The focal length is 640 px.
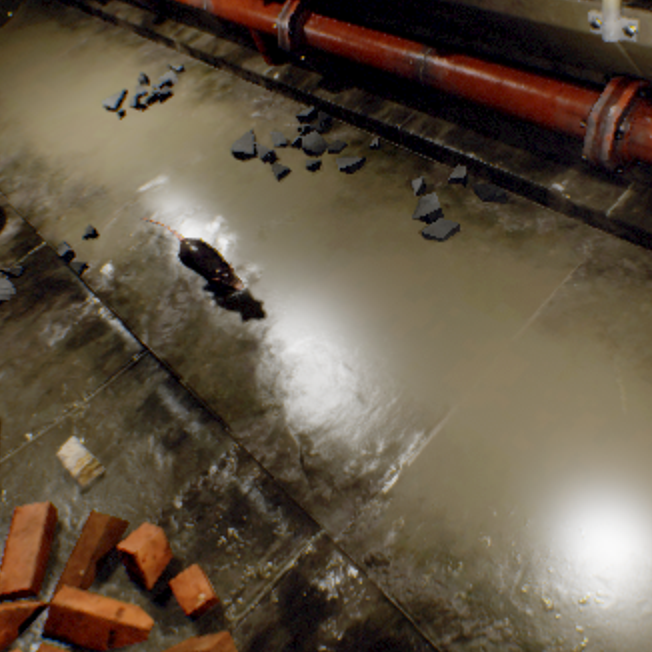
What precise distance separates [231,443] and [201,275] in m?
0.91

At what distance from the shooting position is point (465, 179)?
3023 mm

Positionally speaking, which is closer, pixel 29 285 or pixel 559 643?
pixel 559 643

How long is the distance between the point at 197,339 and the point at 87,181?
1.81 metres

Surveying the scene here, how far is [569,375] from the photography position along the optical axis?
230 cm

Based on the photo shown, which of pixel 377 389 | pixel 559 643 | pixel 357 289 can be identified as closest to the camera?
pixel 559 643

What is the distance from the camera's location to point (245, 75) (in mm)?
4306

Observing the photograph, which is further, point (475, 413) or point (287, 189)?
point (287, 189)

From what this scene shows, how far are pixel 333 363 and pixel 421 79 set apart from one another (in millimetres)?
1399

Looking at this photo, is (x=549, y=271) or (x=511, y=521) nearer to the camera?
(x=511, y=521)

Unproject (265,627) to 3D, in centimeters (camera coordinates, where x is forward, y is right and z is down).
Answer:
(207, -17, 92)

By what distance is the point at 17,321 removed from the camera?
3415mm

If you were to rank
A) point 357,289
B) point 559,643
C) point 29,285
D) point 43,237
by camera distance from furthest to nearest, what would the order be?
point 43,237 → point 29,285 → point 357,289 → point 559,643

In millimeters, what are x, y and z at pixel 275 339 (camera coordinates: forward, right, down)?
(2924, -211, 47)

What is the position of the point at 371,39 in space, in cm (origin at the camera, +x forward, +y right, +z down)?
(312, 24, -145)

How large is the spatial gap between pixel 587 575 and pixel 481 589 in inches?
12.9

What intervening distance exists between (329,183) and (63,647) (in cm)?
232

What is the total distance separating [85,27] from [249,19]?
2798mm

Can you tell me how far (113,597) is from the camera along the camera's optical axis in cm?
228

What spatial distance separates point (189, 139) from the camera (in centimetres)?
417

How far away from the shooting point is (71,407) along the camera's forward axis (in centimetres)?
292

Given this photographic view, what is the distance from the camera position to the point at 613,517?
1.98 m

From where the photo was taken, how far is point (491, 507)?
7.05 feet
